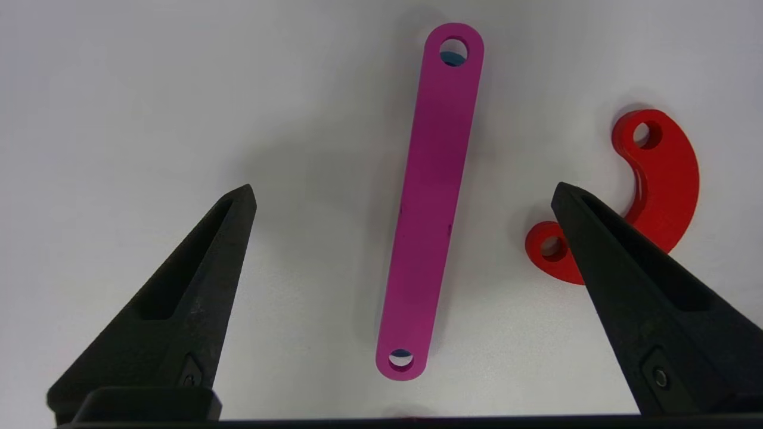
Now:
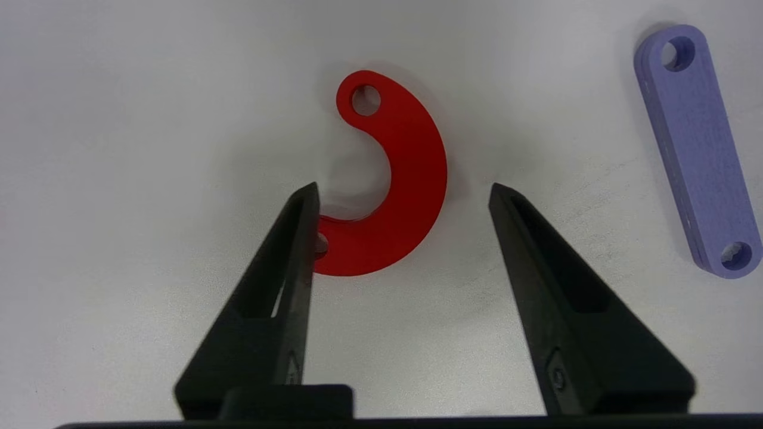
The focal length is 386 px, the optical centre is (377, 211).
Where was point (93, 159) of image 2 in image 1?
[368, 117]
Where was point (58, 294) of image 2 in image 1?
[286, 229]
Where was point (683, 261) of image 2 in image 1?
out of view
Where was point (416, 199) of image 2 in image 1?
[657, 229]
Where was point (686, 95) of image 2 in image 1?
out of view
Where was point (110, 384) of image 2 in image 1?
[303, 324]
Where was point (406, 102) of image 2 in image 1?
[679, 144]
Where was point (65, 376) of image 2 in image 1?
[263, 307]
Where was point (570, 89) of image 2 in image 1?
out of view
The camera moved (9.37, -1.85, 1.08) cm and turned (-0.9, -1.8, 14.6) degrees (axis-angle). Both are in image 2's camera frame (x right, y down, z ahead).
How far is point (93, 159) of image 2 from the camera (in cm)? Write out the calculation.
Match in image 1: (368, 117)
Lens distortion: small
Corrected for the turn = (368, 117) rotated by (0.9, 1.8, -14.6) degrees = (356, 115)
Shift in x = 356 - 93 = 263 px
Pixels from centre = 356 - 377 = -21 px
Depth = (focal length * move right - pixels from centre * move ahead) / shift = (386 * 9.37 - (-21) * 1.08) / 263 = (3616.82 - (-22.68)) / 263 = 3639.5 / 263 = 13.8 cm
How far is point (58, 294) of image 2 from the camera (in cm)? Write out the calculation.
Match in image 1: (286, 229)
Lens distortion: small
Corrected for the turn = (286, 229) rotated by (0.9, 1.8, -14.6) degrees = (305, 244)
Shift in x = 305 - 58 = 247 px
Pixels from centre = 305 - 377 = -72 px
Depth = (focal length * move right - pixels from centre * move ahead) / shift = (386 * 9.37 - (-72) * 1.08) / 247 = (3616.82 - (-77.76)) / 247 = 3694.58 / 247 = 15.0 cm
